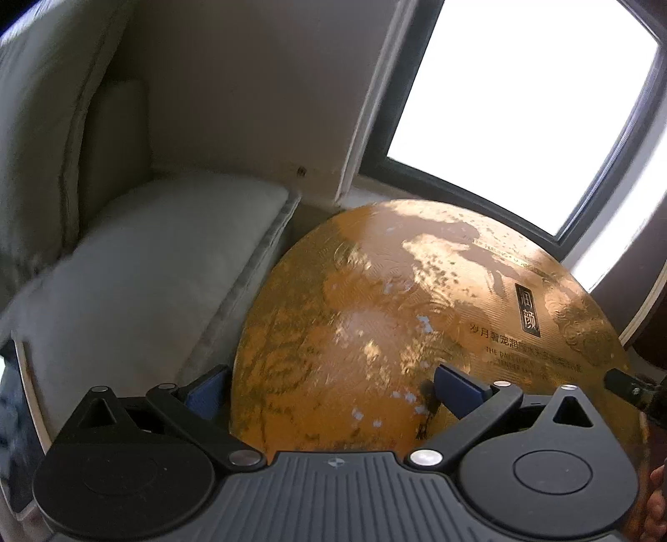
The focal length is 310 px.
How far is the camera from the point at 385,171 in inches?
20.34

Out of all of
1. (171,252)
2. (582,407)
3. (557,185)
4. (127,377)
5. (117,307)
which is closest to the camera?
(582,407)

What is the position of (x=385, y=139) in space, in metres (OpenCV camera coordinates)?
(0.081, -0.267, 0.493)

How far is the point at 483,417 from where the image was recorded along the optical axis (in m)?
0.076

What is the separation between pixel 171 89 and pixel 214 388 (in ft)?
1.648

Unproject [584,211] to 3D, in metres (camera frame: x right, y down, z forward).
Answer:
(0.492, -0.164, 0.464)

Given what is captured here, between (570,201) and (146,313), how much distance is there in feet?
2.335

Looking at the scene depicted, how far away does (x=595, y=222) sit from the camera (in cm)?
45.8

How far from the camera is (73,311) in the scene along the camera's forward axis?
203 millimetres

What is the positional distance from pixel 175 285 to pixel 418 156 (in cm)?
46.3

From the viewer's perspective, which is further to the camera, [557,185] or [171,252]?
[557,185]

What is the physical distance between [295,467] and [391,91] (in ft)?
1.763

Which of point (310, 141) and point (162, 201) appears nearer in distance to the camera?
point (162, 201)

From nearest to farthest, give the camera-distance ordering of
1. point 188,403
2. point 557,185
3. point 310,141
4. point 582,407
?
point 582,407
point 188,403
point 310,141
point 557,185

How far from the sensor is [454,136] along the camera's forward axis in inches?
18.76

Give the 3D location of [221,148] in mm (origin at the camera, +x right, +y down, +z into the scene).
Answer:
(-187, -230, 433)

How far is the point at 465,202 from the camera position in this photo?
1.735ft

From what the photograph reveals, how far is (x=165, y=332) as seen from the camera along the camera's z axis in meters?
0.222

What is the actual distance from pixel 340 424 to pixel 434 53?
0.544 meters

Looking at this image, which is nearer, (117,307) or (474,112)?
(117,307)

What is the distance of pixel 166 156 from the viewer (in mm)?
447

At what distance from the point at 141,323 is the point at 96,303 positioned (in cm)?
5.6

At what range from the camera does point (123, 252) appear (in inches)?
10.10
